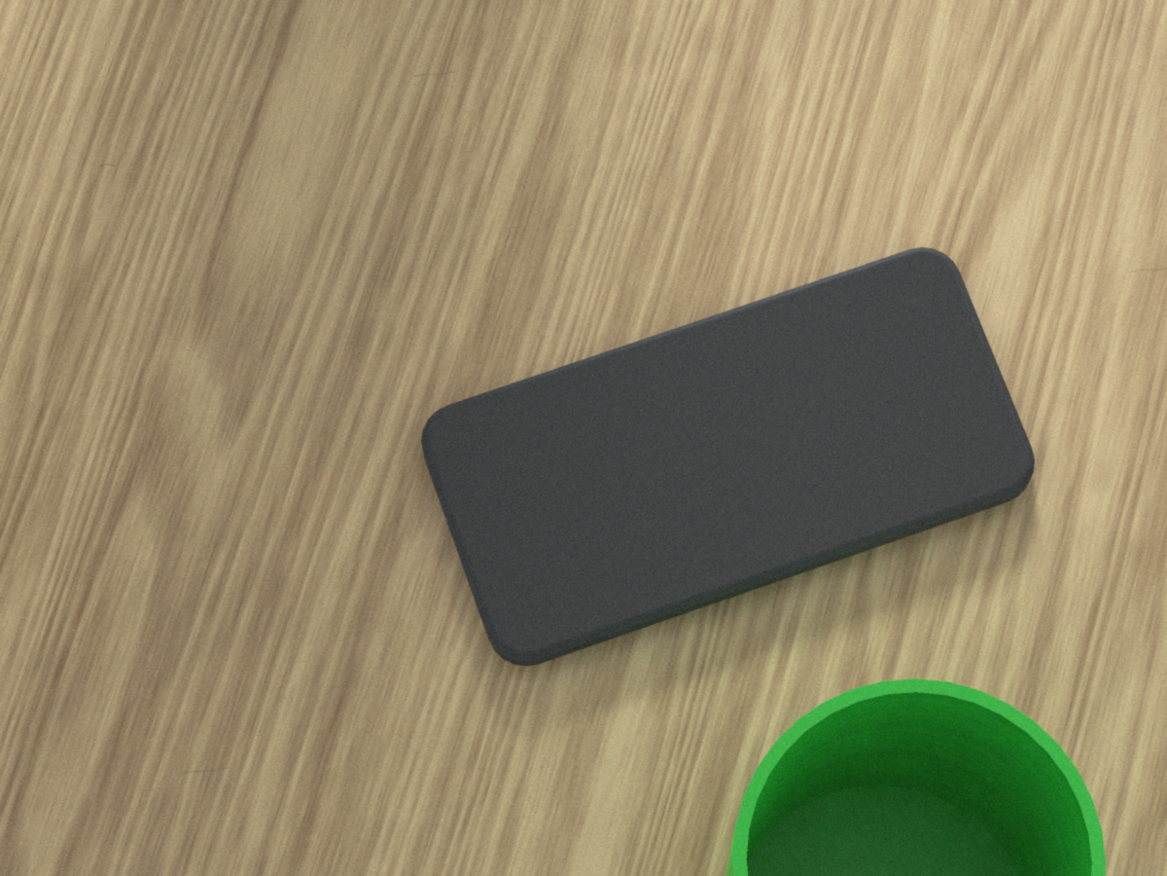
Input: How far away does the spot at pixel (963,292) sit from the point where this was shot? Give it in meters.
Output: approx. 0.883 metres
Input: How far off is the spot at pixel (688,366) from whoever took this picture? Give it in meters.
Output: approx. 0.877 metres
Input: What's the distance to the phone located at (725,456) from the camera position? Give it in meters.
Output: approx. 0.870 metres
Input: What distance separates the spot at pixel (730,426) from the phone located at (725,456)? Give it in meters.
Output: approx. 0.008 metres
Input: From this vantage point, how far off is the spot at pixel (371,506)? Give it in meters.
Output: approx. 0.875 metres
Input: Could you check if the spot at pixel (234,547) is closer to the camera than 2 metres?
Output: yes
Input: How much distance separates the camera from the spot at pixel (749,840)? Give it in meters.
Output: approx. 0.798 metres
